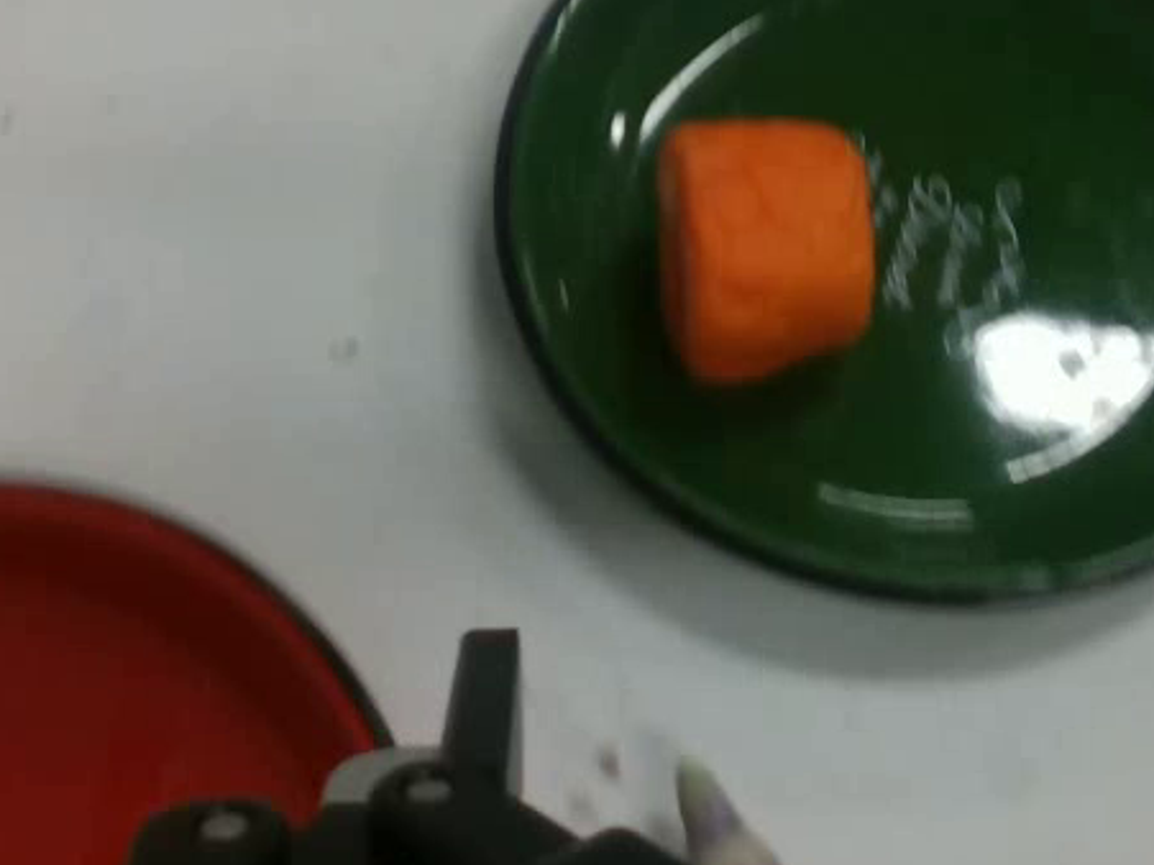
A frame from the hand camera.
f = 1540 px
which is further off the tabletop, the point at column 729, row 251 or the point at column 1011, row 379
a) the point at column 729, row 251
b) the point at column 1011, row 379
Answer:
a
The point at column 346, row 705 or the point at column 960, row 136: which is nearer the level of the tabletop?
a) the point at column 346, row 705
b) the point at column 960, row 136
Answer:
b
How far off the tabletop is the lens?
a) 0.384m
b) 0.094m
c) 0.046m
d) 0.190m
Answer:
a
